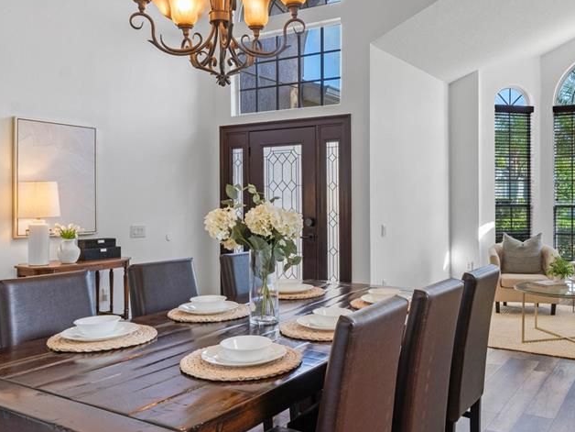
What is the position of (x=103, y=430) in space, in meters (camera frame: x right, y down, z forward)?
(-0.41, 0.49, 1.31)

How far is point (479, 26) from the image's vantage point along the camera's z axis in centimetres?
519

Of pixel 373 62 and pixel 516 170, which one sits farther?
pixel 516 170

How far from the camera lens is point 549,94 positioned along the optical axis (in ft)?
22.9

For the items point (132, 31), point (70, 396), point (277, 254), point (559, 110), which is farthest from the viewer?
point (559, 110)

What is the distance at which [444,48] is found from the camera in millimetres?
5517

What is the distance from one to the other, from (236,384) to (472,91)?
20.2 feet

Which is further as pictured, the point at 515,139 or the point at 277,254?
the point at 515,139

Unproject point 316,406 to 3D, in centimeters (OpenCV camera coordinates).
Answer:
(12, 78, 225)

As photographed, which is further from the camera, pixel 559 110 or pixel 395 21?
pixel 559 110

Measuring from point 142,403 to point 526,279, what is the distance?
5.12 meters

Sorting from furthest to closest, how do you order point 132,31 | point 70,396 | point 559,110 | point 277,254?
1. point 559,110
2. point 132,31
3. point 277,254
4. point 70,396

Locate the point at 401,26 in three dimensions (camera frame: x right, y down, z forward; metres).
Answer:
(1.04, -1.73, 4.82)

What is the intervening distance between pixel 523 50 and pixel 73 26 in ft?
16.5

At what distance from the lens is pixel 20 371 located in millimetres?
1786

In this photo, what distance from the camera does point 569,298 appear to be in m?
4.10

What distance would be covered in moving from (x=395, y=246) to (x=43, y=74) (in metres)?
3.53

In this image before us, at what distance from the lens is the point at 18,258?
4.67 metres

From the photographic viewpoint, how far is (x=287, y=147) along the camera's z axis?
18.4 feet

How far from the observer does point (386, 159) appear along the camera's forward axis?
5269 millimetres

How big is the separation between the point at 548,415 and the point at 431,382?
162cm

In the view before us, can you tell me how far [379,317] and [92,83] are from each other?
4423 mm

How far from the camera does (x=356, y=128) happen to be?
199 inches
